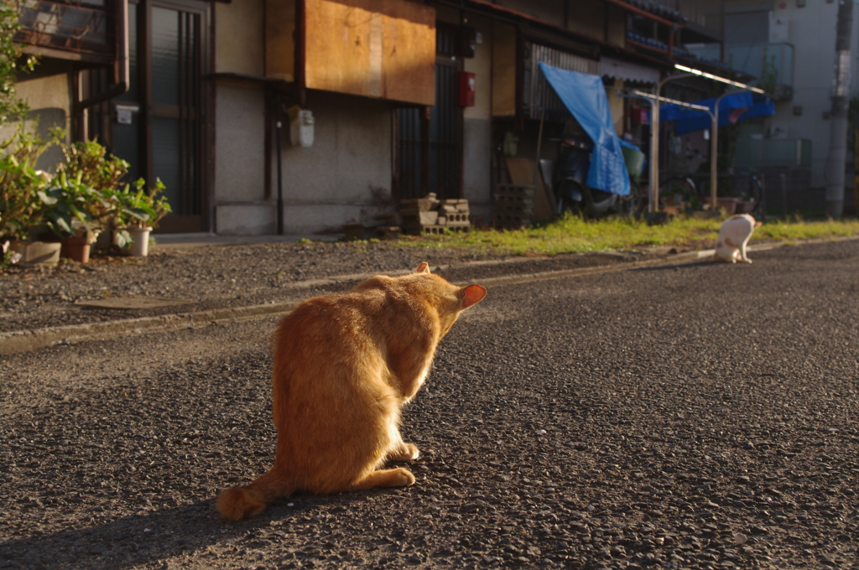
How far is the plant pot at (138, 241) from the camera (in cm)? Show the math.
Endpoints: (140, 227), (140, 256)
True size: about 36.4 cm
Size in pixels = 256 - 227 = 29 px
Focal length: about 750 px
Distance = focal length * true size / size in pixels = 750 * 36.4 / 29 = 941.4 cm
